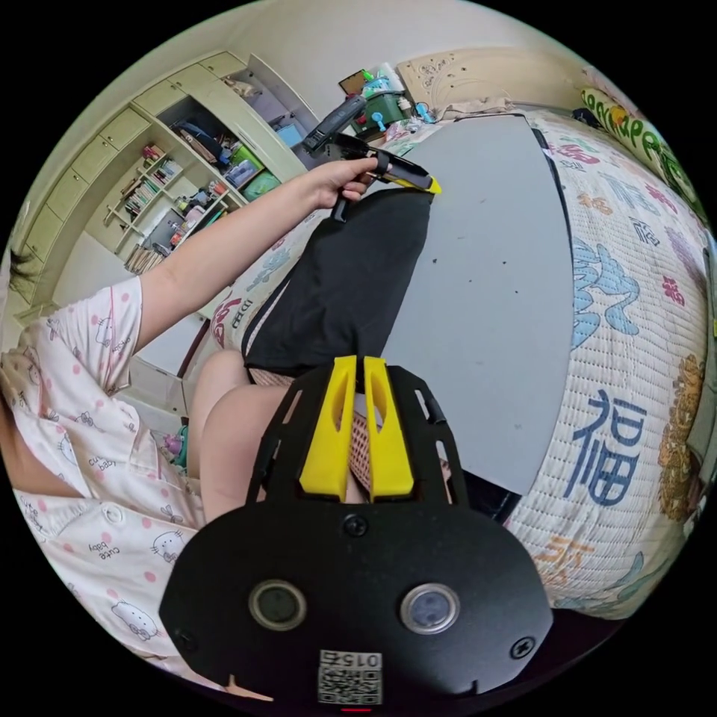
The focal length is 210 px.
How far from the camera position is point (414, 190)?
0.360 m

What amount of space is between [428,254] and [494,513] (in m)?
0.365

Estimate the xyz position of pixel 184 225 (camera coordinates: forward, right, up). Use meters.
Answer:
(1.930, -2.295, 1.858)

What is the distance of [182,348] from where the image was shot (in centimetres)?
301.2

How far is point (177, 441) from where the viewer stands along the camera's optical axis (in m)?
1.313

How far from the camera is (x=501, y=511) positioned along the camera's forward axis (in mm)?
144

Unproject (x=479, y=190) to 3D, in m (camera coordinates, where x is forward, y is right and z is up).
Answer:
(0.314, 0.272, 0.371)

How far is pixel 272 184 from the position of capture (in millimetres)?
2356

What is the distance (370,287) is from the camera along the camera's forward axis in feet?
1.015

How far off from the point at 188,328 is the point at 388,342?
403.8 cm

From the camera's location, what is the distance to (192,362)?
10.060 feet

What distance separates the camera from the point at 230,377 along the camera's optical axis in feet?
1.536

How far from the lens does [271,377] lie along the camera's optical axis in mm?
378

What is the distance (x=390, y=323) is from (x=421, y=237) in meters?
0.181

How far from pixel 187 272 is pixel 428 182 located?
1.654 ft

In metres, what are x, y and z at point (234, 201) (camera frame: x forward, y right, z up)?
(2.181, -1.688, 2.296)
